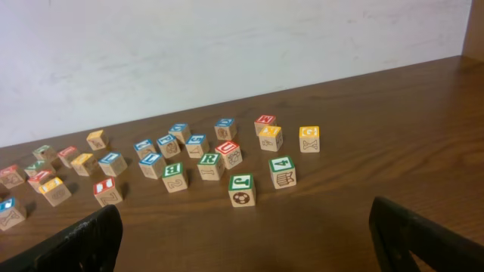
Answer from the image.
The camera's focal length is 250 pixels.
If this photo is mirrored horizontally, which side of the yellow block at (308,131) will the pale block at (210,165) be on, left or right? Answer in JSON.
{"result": "right"}
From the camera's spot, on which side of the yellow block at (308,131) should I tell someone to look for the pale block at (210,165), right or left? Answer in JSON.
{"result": "left"}
